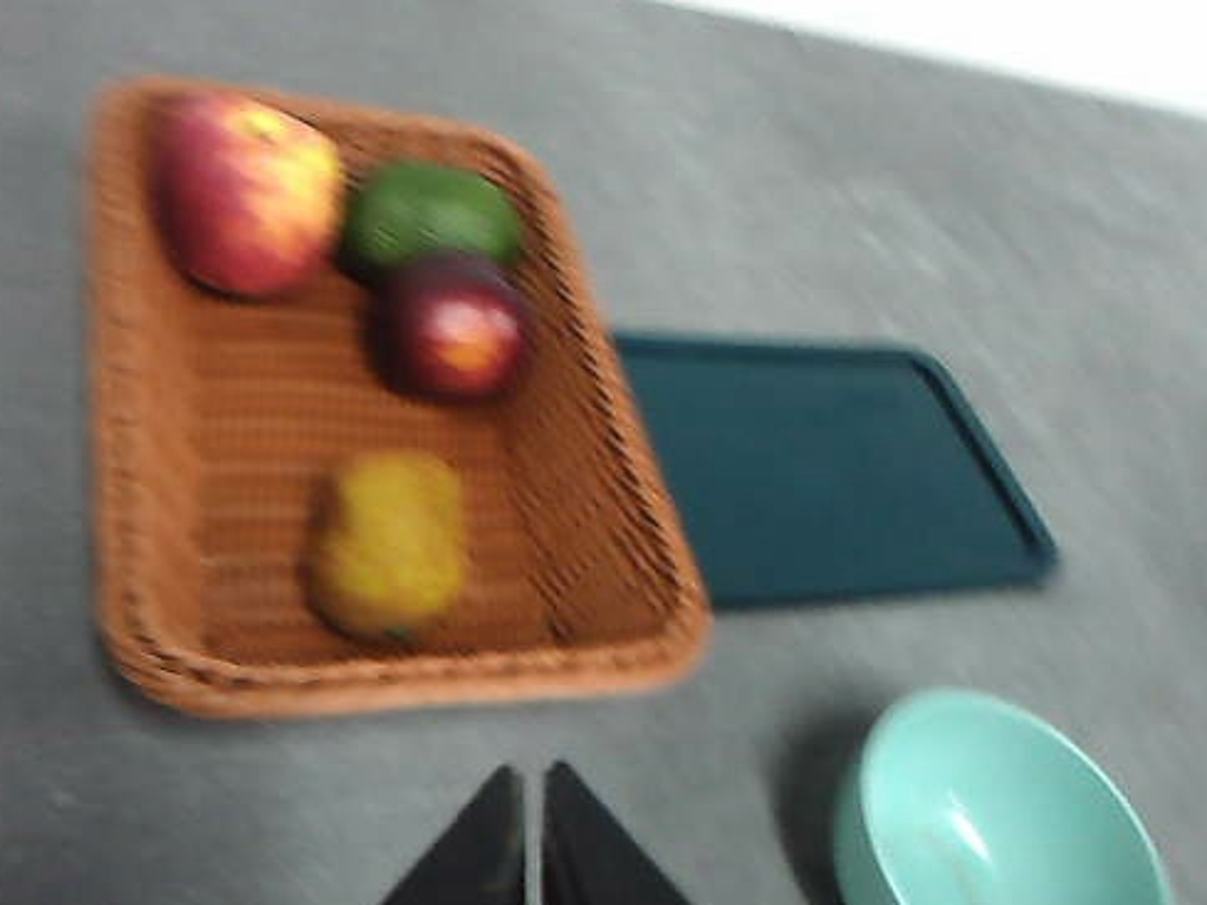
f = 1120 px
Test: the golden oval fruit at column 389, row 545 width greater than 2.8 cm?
Yes
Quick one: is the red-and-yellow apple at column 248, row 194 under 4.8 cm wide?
No
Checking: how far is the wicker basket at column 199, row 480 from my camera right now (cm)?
41.2 cm
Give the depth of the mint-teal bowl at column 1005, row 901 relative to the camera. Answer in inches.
17.1 in
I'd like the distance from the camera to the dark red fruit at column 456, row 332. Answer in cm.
43.9 cm
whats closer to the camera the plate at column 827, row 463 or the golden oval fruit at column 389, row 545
The golden oval fruit
